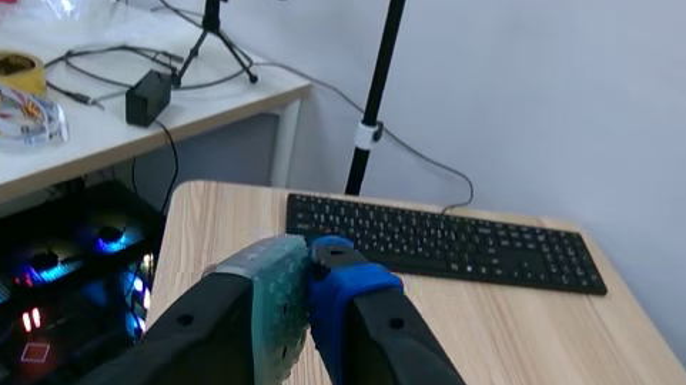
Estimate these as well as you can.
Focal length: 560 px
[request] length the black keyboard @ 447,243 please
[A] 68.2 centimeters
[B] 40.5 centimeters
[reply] B
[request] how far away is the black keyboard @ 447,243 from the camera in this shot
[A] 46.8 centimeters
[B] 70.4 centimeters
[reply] B
